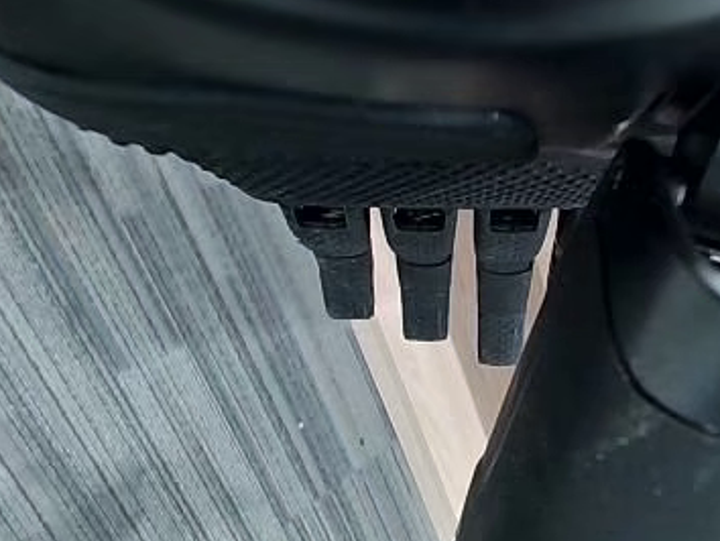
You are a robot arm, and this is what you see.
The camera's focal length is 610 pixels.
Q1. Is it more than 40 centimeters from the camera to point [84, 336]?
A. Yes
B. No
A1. A

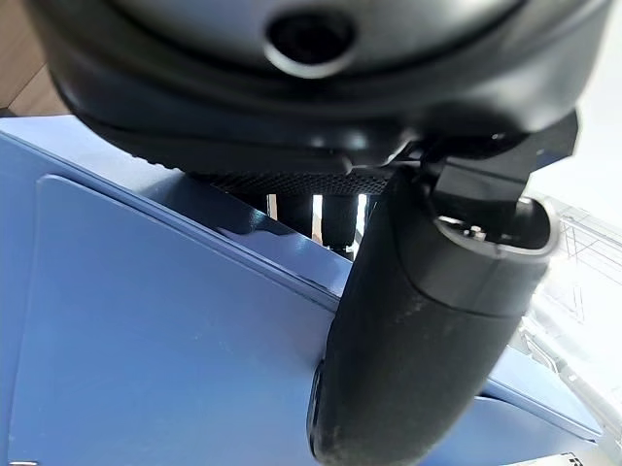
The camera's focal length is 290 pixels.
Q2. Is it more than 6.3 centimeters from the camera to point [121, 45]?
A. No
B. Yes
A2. A

